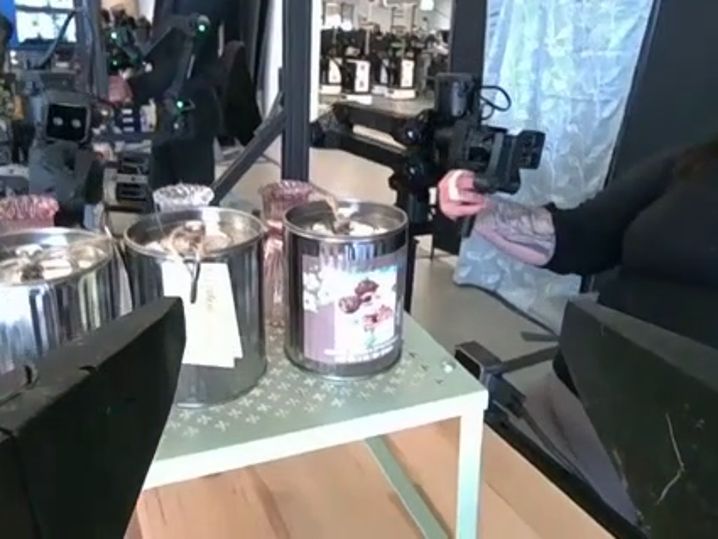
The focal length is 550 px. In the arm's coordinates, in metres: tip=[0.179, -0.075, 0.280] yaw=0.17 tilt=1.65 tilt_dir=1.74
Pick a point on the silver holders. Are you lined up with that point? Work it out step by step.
Silver holders: pixel (200, 284)
Where the gripper would land if lowered vertically: below the picture
Offset right in the picture ≈ -0.076 m
Offset up in the picture ≈ 0.156 m
Picture right, in the arm's axes = (cos(yaw), sin(yaw)) = (cos(0.17), sin(0.17)) = (0.986, 0.169)
Picture up, in the arm's axes = (-sin(yaw), cos(yaw)) = (-0.169, 0.986)
Move = offset right * picture right + offset up * picture up = -0.076 * (0.986, 0.169) + 0.156 * (-0.169, 0.986) = (-0.101, 0.141) m
Target = tip + move = (0.179, -0.075) + (-0.101, 0.141) = (0.078, 0.066) m
Distance to move = sqrt((-0.101)^2 + 0.141^2) = 0.173 m
Lined up (within 0.02 m)? 0.173 >= 0.02, so no
